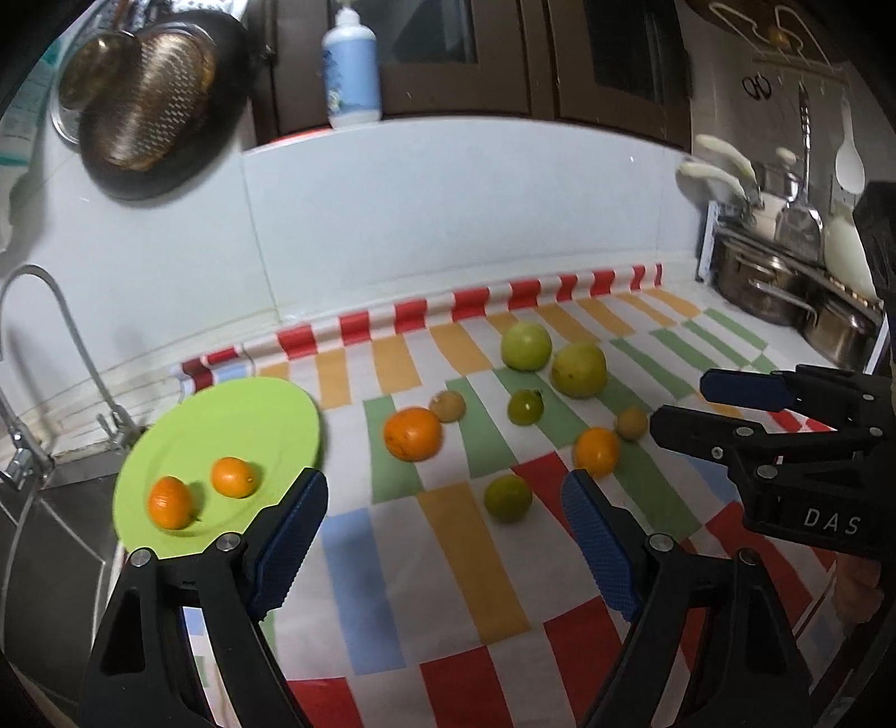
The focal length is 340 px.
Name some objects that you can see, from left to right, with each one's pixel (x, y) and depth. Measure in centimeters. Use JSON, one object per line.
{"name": "orange fruit", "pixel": [170, 504], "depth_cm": 17.6}
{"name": "orange fruit", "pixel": [231, 477], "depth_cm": 20.4}
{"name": "green plate", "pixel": [271, 424], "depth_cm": 27.8}
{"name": "orange fruit", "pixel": [411, 434], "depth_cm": 23.2}
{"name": "green lime", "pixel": [508, 498], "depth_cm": 19.4}
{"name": "green lime", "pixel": [525, 407], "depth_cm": 25.9}
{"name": "orange fruit", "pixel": [596, 451], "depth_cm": 21.0}

